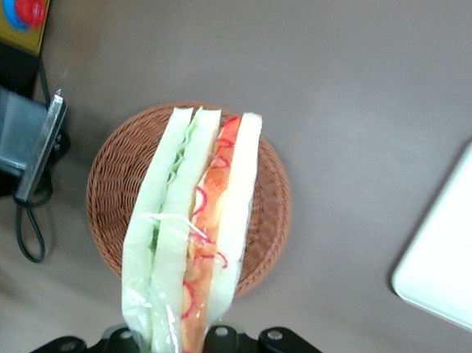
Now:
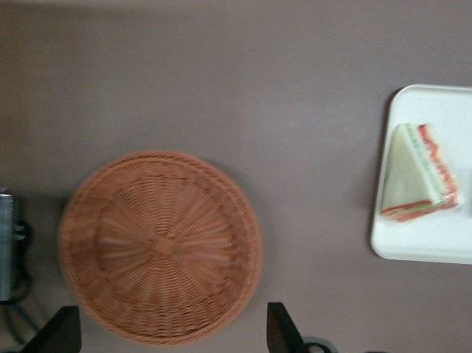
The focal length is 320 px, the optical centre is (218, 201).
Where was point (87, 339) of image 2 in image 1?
[84, 266]
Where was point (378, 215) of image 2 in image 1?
[409, 255]
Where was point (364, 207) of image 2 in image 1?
[397, 241]
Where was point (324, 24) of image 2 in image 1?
[435, 40]
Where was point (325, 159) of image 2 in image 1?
[379, 178]
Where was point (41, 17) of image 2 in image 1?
out of view
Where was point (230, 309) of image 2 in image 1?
hidden
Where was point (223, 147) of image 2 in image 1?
[283, 130]
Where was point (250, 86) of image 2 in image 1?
[333, 79]
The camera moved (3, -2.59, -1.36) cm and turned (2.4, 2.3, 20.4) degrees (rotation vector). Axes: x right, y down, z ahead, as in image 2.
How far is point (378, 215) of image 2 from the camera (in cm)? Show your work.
In image 1: (409, 255)
Lens distortion: small
Without the rotation = (409, 255) rotated by (-2.4, -2.3, -20.4) degrees = (402, 201)
Disparity in x = 402 - 378 = 24 px
Pixels from centre = 402 - 218 = 184 px
Depth = (focal length * move right - pixels from centre * move ahead) / disparity = (320 * 3 - 184 * (-1.36)) / 24 = (960 - (-250.24)) / 24 = 1210.24 / 24 = 50.4 cm
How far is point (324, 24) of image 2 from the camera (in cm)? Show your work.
In image 1: (435, 40)
Lens distortion: small
Without the rotation = (435, 40) rotated by (-2.4, -2.3, -20.4) degrees = (349, 0)
Disparity in x = 349 - 324 = 25 px
Pixels from centre = 349 - 218 = 131 px
Depth = (focal length * move right - pixels from centre * move ahead) / disparity = (320 * 3 - 131 * (-1.36)) / 25 = (960 - (-178.16)) / 25 = 1138.16 / 25 = 45.5 cm
